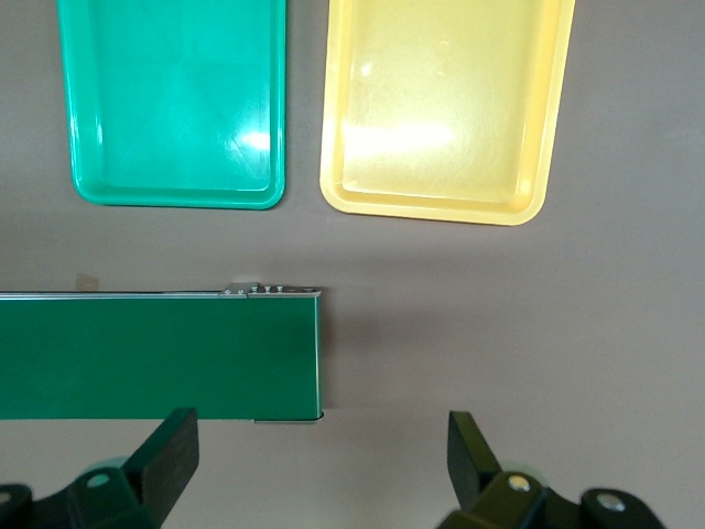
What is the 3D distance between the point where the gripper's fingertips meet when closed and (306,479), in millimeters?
496

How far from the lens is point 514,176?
1.710ft

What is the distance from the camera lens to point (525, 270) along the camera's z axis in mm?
540

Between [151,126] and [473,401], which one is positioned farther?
[473,401]

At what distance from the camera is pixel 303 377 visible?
500 mm

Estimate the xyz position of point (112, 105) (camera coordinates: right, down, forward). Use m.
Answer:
(-0.293, -0.195, 0.511)

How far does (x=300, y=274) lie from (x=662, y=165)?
0.47 m

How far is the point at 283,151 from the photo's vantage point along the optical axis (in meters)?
0.51

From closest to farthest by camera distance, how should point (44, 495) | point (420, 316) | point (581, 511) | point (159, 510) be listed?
1. point (581, 511)
2. point (159, 510)
3. point (420, 316)
4. point (44, 495)

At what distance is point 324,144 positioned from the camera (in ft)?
1.66

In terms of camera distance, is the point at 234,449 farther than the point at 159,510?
Yes

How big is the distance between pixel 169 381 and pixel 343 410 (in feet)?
0.74

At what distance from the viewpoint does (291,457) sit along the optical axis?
588 millimetres

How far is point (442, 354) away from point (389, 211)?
0.20 meters

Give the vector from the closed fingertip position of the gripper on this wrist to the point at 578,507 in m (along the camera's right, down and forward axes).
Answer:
(0.064, -0.002, -0.063)

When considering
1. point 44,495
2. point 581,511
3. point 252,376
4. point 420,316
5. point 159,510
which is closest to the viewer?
point 581,511

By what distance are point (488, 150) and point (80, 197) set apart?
50.9cm

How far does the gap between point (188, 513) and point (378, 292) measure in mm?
421

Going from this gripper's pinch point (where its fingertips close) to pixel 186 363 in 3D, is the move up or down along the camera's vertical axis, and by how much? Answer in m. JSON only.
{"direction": "down", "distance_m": 0.053}

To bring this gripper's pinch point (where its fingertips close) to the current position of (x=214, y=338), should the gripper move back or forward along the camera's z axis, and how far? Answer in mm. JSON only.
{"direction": "forward", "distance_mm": 324}

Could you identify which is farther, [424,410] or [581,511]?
[424,410]

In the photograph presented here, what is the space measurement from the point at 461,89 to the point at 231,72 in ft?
0.89

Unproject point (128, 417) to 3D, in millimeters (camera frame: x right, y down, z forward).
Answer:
(-270, 179, 502)

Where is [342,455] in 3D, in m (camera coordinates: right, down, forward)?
(-0.018, 0.262, 0.587)

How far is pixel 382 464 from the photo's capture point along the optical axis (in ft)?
1.93

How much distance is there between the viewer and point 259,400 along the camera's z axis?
50.2 cm

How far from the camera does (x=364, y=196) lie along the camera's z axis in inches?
20.54
